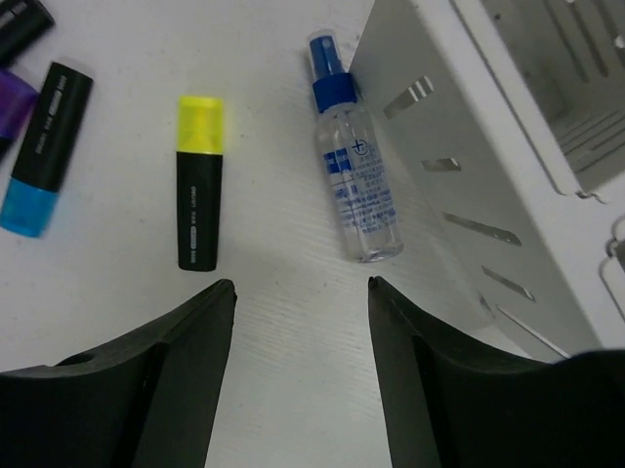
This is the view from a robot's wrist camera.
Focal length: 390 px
Q1. how long is the yellow-capped highlighter near (200, 119) actually, not in the image
(in cm)
A1. 10.2 centimetres

Q2. Estimate the distance from the camera to the purple-capped highlighter near (18, 97). (in cm)
A2. 21.7 centimetres

Q3. Would the yellow-capped highlighter near (200, 119) go between two walls 5.7 centimetres apart?
A3. Yes

Q4. Need to know the nearer one: the yellow-capped highlighter near (200, 119) or the white two-compartment box.
A4. The white two-compartment box

